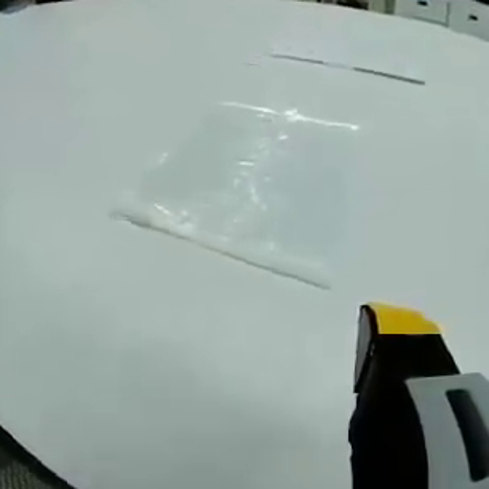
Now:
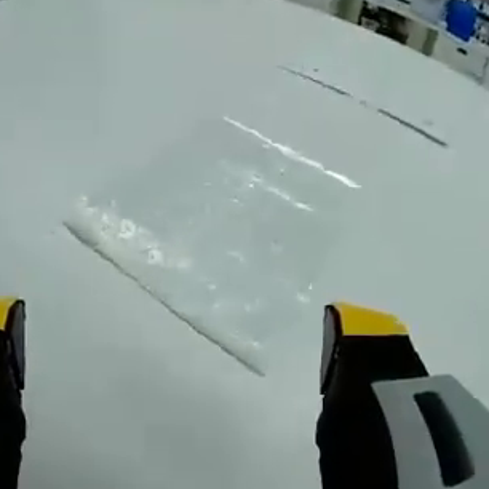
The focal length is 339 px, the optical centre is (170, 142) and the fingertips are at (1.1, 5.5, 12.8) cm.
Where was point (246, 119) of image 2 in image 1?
[241, 98]
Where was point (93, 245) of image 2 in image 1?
[148, 225]
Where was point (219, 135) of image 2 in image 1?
[224, 118]
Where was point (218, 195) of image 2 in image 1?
[239, 164]
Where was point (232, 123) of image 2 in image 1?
[230, 106]
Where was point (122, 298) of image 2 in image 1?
[188, 259]
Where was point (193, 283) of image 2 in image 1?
[243, 233]
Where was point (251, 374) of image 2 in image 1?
[316, 289]
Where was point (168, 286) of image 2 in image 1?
[223, 241]
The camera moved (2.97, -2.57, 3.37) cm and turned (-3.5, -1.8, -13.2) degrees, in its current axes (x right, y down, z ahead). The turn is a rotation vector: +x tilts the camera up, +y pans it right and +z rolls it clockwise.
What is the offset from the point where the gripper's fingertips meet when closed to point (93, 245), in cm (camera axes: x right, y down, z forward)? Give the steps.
Same point in image 1: (148, 225)
Lens distortion: small
Corrected for the turn = (148, 225) rotated by (3.5, 1.8, 13.2) degrees = (143, 197)
Shift in x = 143 - 93 = 50 px
Pixels from centre = 143 - 170 = -27 px
Depth = (focal length * move right - pixels from centre * move ahead) / shift = (339 * 2.97 - (-27) * 3.37) / 50 = (1006.83 - (-90.99)) / 50 = 1097.82 / 50 = 22.0 cm
Right of the camera ~ -5.3 cm
Down from the camera ~ 7.0 cm
From the fingertips = (right, down, depth) - fingertips = (-5.3, 7.0, 22.0) - (1.1, 5.5, 12.8) = (-6.4, 1.5, 9.2) cm
Between the fingers? no
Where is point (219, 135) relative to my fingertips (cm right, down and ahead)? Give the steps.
Same point in image 1: (224, 118)
Lens distortion: small
Corrected for the turn = (224, 118) rotated by (3.5, 1.8, 13.2) degrees = (242, 111)
Shift in y = 111 - 135 = -24 px
Pixels from centre = 111 - 142 = -31 px
Depth = (focal length * move down - pixels from centre * move ahead) / shift = (339 * (-2.57) - (-31) * 3.37) / (-24) = (-871.23 - (-104.47)) / (-24) = -766.76 / (-24) = 31.9 cm
Right of the camera = (x - centre x) * depth / focal length = (219 - 170) * 31.9 / 339 = 4.6 cm
Down from the camera = (y - centre y) * depth / focal length = (135 - 142) * 31.9 / 339 = -0.7 cm
From the fingertips = (right, down, depth) - fingertips = (4.6, -0.7, 31.9) - (1.1, 5.5, 12.8) = (3.5, -6.2, 19.1) cm
Between the fingers? no
